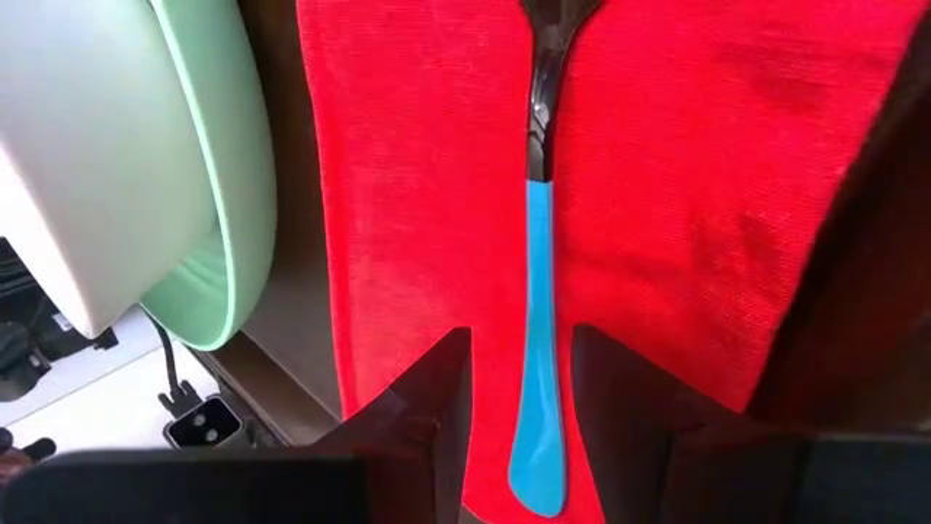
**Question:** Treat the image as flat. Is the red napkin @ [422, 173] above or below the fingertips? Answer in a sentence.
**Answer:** In the image, the red napkin @ [422, 173] is above the fingertips.

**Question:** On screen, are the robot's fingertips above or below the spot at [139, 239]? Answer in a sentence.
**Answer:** In the image, the robot's fingertips are below the spot at [139, 239].

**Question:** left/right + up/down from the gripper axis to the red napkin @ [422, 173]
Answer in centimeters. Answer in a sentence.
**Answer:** The in-plane displacement from the gripper axis to the red napkin @ [422, 173] amounts to 2.4 centimeters to the left and 3.4 centimeters up.

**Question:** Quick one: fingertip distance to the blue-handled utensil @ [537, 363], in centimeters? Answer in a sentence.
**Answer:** The gap from the gripper tips to the blue-handled utensil @ [537, 363] is around 1.5 centimeters.

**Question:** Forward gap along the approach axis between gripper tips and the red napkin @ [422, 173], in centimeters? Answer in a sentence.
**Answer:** In the pointing direction, the distance still to close between the jaws and the red napkin @ [422, 173] is 2.6 centimeters.

